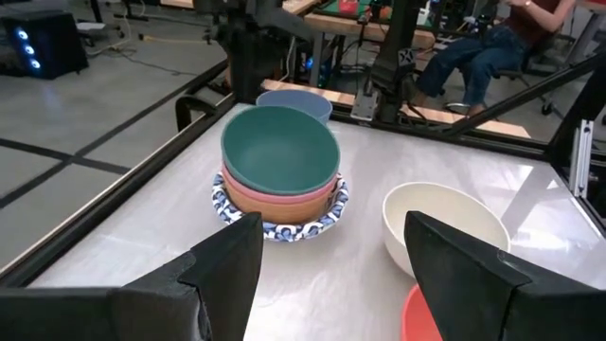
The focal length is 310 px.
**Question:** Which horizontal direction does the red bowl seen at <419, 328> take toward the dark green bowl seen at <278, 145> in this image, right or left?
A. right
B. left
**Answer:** B

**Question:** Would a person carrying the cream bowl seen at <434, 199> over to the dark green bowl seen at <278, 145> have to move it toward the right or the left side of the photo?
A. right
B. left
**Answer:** B

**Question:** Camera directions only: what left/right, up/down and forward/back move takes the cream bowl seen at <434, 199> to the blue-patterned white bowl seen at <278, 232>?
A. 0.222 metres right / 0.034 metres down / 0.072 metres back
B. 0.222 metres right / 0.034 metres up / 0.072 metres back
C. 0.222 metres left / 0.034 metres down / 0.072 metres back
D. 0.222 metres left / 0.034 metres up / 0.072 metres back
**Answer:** C

